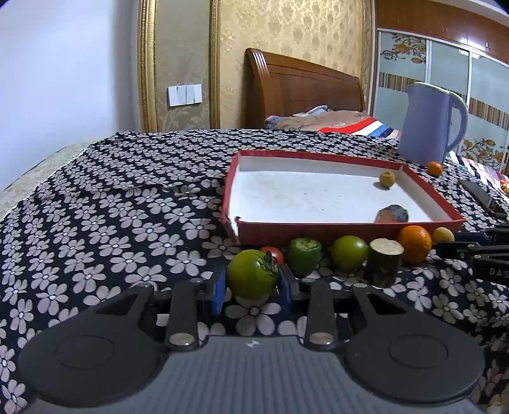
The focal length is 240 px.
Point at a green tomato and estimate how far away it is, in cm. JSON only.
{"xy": [251, 272], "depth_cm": 13.4}
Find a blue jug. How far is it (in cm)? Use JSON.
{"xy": [425, 143], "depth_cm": 50.2}
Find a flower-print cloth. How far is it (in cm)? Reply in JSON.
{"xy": [131, 213], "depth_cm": 28.2}
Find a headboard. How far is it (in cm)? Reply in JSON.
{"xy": [287, 87], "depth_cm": 133.4}
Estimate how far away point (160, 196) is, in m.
0.320
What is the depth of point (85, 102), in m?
0.694
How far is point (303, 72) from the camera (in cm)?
144.3
